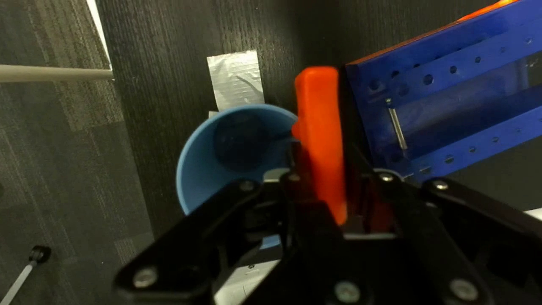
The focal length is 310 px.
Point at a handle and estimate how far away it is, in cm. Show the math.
Pixel: (319, 106)
Opposite edges: (302, 147), (343, 144)
Size in the image = √((343 - 302)² + (147 - 144)²) = 41 px
Actual size ≈ 1.9 cm
Depth = focal length × actual size / size in the image = 310 × 1.9 / 41 = 14.4 cm
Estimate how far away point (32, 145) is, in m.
1.11
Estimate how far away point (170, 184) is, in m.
0.31
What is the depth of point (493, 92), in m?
0.32
